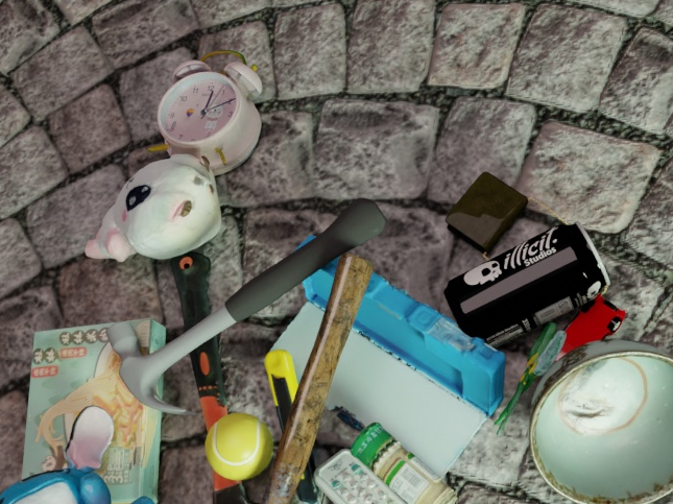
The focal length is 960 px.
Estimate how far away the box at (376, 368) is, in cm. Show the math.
Opposite edges: (302, 283), (498, 407)
Physical size across the line of sight ≈ 23.0 cm
Size in the image = √((498 - 302)² + (407 - 283)²) = 232 px
Distance from the camera = focal length · physical size / size in the image = 960 · 23.0 / 232 = 95.2 cm
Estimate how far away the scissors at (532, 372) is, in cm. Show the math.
Opposite edges: (562, 330), (497, 433)
Physical size across the line of sight ≈ 11.4 cm
Size in the image = √((562 - 497)² + (433 - 330)²) = 122 px
Distance from the camera = focal length · physical size / size in the image = 960 · 11.4 / 122 = 89.7 cm
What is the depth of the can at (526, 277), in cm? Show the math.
Opposite edges: (456, 323), (597, 252)
Physical size across the line of sight ≈ 15.4 cm
Size in the image = √((597 - 456)² + (323 - 252)²) = 158 px
Distance from the camera = focal length · physical size / size in the image = 960 · 15.4 / 158 = 93.6 cm
